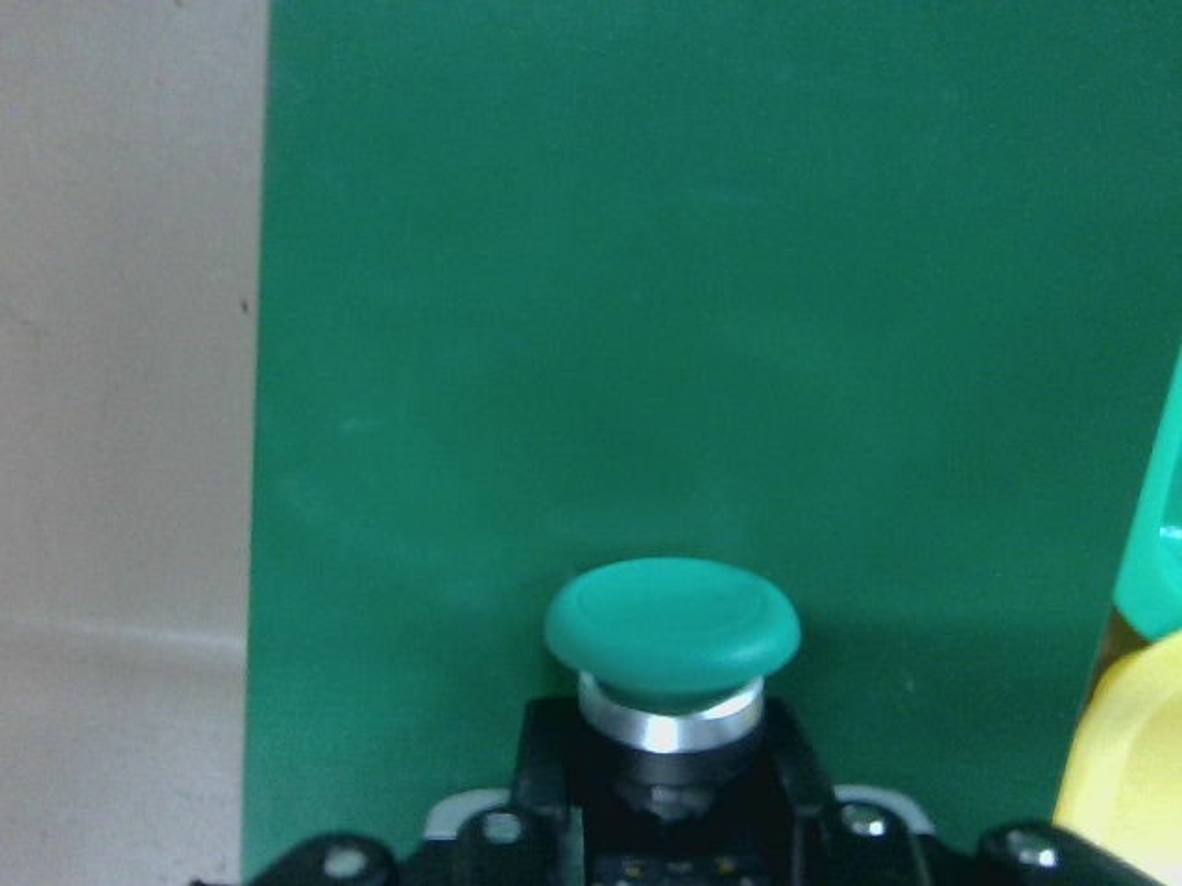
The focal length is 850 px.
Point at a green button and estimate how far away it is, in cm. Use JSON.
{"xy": [671, 632], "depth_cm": 12.7}
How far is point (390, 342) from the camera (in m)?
0.13
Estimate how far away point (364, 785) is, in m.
0.15
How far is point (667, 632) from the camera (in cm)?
12.7
